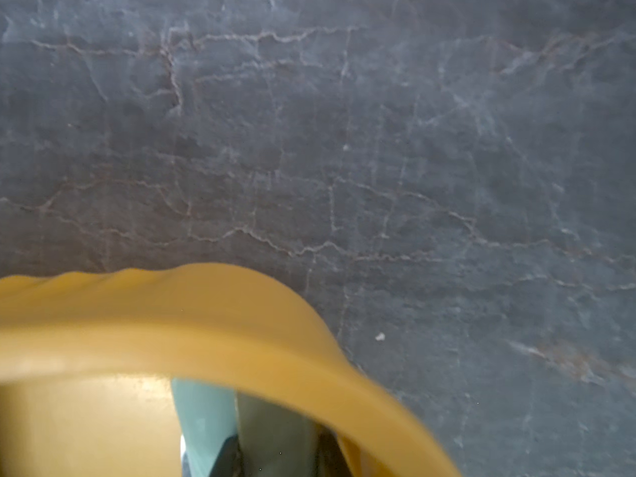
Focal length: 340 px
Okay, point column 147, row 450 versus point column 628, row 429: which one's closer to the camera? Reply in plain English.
Point column 147, row 450 is the nearer one.
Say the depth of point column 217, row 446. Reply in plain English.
98 millimetres.
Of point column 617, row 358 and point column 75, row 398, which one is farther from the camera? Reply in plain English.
Point column 617, row 358, by depth.
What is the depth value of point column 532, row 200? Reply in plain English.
Approximately 112 millimetres.
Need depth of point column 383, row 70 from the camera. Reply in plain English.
About 97 millimetres.
